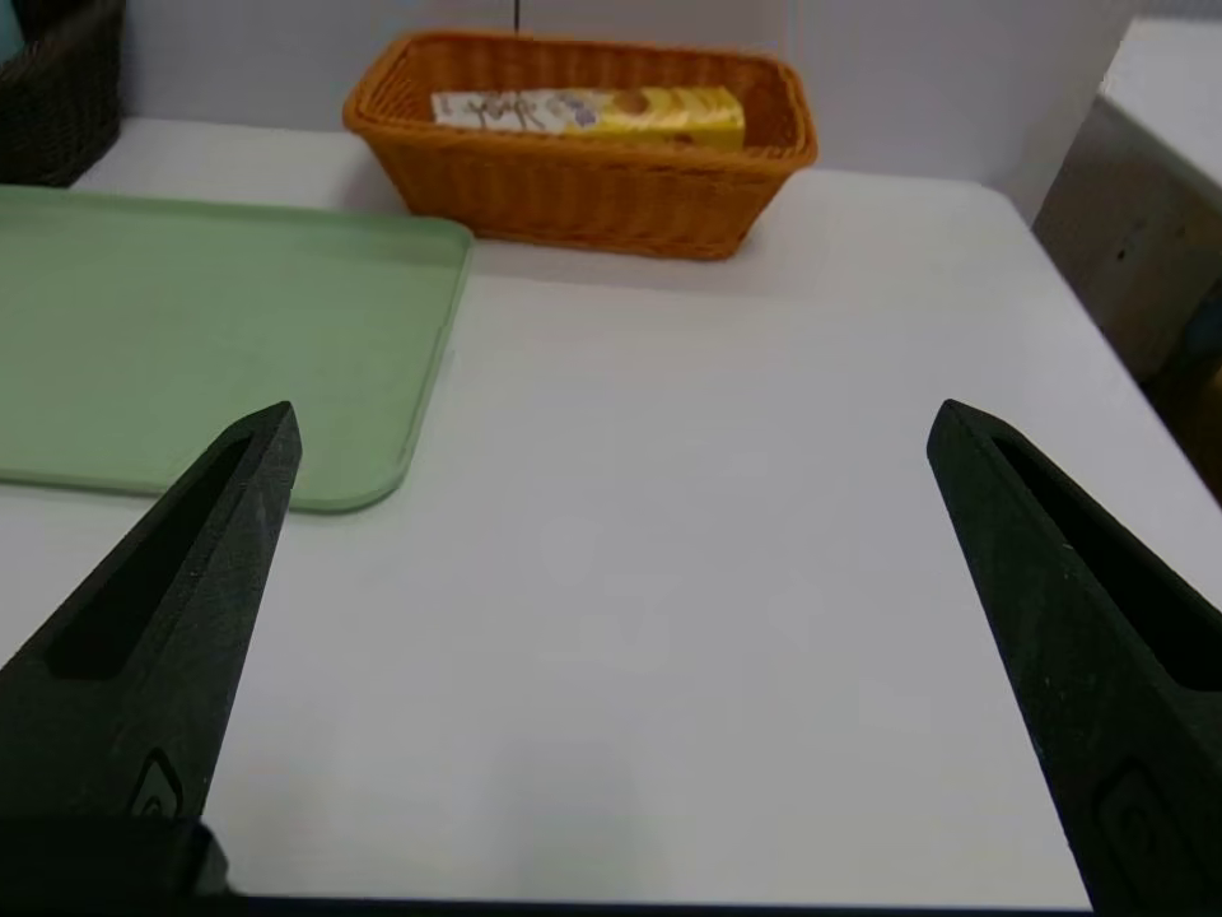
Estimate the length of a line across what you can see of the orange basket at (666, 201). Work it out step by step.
Real span ~ 27.3 cm
Edges: (346, 125), (809, 163)
Span in the image = sqrt((809 - 346)**2 + (163 - 125)**2) = 465 px
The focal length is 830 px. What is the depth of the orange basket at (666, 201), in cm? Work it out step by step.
Depth = focal length * real span / span in the image = 830 * 27.3 / 465 = 48.7 cm
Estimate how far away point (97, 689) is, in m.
0.071
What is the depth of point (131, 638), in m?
0.083
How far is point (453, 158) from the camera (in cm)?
50.6
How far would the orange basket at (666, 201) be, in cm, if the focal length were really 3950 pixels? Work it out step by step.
Depth = focal length * real span / span in the image = 3950 * 27.3 / 465 = 231.9 cm
